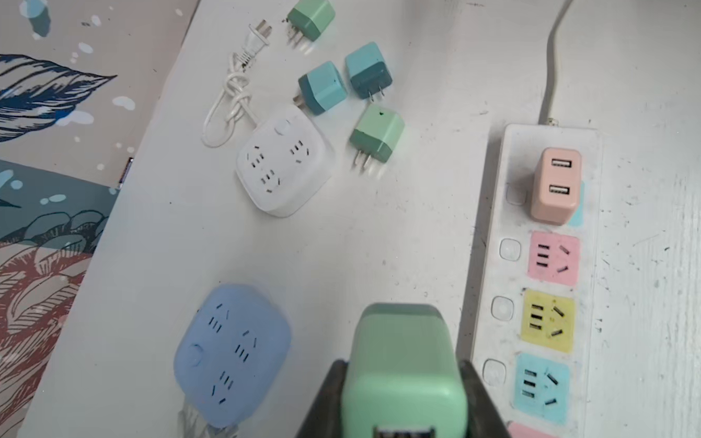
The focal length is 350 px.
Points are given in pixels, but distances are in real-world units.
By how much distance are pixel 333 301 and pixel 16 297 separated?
1.351 feet

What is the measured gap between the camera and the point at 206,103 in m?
0.506

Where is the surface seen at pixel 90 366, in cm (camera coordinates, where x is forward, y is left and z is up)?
(48.4, 29.7, -15.6)

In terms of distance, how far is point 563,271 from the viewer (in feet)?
0.807

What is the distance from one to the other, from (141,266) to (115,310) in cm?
5.4

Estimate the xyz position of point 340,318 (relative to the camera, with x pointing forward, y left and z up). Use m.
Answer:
(0.352, 0.007, -0.086)

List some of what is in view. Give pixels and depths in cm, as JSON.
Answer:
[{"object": "green plug", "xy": [403, 390], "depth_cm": 7.2}, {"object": "blue socket block", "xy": [232, 355], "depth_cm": 36.0}]

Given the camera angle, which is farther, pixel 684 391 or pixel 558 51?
pixel 558 51

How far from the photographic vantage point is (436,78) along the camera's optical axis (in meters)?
0.357

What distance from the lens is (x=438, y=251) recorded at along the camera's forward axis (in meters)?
0.321

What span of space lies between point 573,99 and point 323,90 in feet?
0.839

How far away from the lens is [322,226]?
38.2 centimetres

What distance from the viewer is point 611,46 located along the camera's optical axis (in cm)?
28.2

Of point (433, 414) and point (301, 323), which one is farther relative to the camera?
point (301, 323)

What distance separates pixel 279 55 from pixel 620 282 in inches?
17.54

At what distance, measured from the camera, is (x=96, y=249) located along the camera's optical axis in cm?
53.2

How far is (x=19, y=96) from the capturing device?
0.464 meters

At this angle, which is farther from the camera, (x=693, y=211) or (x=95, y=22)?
(x=95, y=22)
